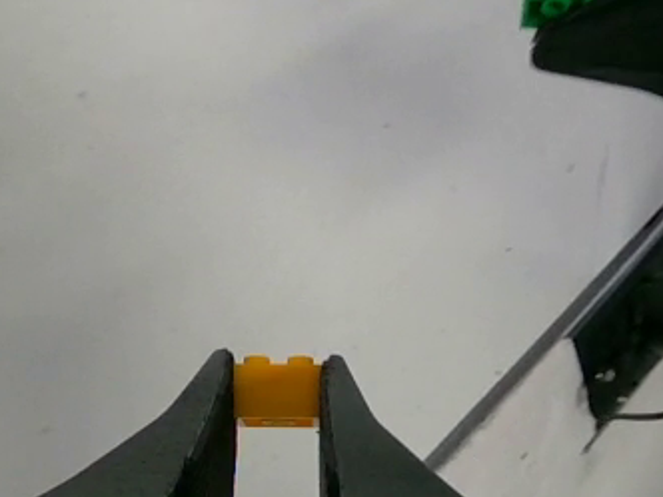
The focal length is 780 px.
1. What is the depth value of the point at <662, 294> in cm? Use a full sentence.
Looking through the camera, the point at <662, 294> is about 61.7 cm away.
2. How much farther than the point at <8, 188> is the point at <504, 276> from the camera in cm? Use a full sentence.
Along the optical axis, the point at <504, 276> is offset behind the point at <8, 188> by 22.1 cm.
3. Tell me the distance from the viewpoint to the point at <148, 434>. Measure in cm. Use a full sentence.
The point at <148, 434> is at a depth of 9.9 cm.
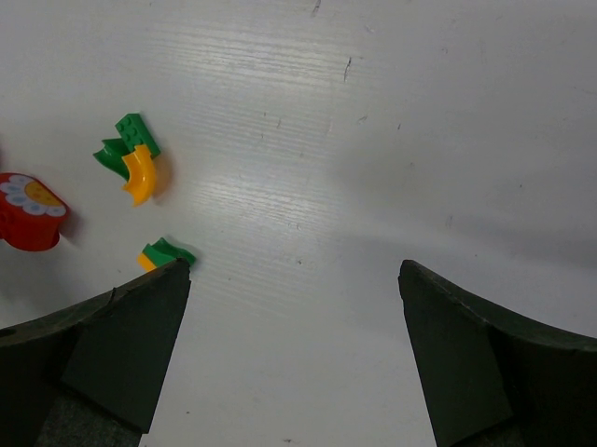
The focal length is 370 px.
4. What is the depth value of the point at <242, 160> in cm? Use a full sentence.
Looking through the camera, the point at <242, 160> is about 23.5 cm away.
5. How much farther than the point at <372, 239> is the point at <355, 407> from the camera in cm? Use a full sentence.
Along the optical axis, the point at <355, 407> is offset behind the point at <372, 239> by 3.9 cm.
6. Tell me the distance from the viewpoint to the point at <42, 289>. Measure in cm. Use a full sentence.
The point at <42, 289> is at a depth of 34.4 cm.
